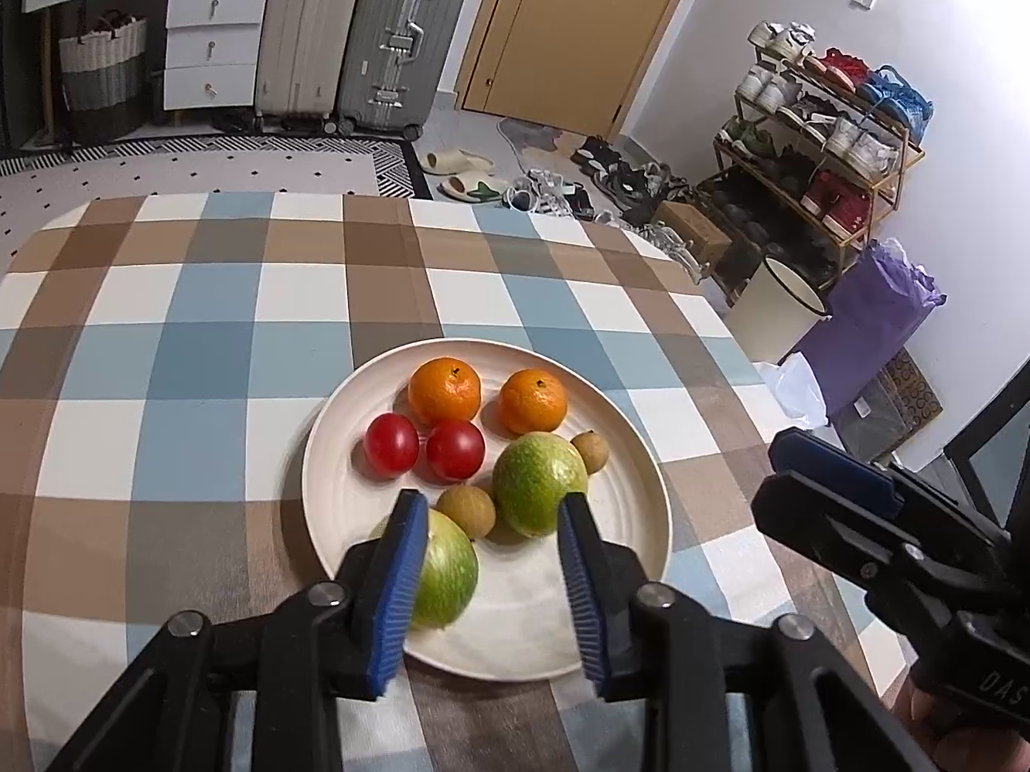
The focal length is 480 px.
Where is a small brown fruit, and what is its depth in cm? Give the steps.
Location: (466, 505)
Edge pixels: (447, 489), (492, 527)
Size in the image = √((492 - 447)² + (527 - 489)²) = 59 px
Actual size ≈ 2.8 cm
Distance = focal length · actual size / size in the image = 480 · 2.8 / 59 = 22.8 cm
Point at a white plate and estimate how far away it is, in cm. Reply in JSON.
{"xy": [513, 634], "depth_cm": 20.6}
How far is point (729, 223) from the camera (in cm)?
145.5
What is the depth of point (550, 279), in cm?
42.2
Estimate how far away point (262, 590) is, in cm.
18.5
